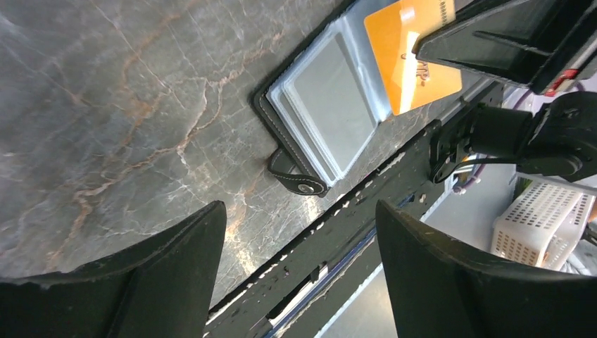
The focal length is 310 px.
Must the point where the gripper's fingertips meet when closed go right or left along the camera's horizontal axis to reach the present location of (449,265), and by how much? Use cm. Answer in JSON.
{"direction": "right", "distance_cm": 3.8}

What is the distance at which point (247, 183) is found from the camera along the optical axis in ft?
0.635

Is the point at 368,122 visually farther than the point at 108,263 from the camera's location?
Yes

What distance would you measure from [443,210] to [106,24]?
0.443 metres

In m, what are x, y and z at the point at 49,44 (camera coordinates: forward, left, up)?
(0.114, 0.096, 0.047)

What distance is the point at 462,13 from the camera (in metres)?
0.193

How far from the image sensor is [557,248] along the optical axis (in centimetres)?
79.7

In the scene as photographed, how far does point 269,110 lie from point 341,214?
130 mm

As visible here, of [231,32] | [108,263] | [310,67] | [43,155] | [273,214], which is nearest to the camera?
[108,263]

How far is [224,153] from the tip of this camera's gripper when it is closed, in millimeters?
59

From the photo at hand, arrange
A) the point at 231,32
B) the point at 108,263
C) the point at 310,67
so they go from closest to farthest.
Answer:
the point at 108,263, the point at 231,32, the point at 310,67

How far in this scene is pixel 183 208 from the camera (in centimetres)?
16.9

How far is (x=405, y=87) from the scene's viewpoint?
219 millimetres

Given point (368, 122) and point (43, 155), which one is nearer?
point (43, 155)

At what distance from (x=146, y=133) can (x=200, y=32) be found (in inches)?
2.20

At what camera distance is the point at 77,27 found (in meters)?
0.118

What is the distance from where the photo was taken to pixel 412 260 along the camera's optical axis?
99mm

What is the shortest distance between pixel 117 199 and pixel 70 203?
0.018m

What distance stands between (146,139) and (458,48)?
0.196 meters

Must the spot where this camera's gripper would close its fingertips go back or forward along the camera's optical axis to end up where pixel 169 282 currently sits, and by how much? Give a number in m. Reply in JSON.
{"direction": "back", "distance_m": 0.062}

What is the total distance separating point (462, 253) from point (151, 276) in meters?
0.083

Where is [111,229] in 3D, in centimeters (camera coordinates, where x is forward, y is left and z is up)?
(14.7, 9.3, -2.9)

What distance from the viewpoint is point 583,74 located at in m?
0.190

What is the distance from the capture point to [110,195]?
0.467ft

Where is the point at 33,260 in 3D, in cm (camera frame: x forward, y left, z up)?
(12.9, 11.6, -3.9)

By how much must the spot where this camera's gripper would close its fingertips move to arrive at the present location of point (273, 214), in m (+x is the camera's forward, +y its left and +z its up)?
(0.067, 0.019, -0.013)

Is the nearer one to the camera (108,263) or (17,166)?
(108,263)
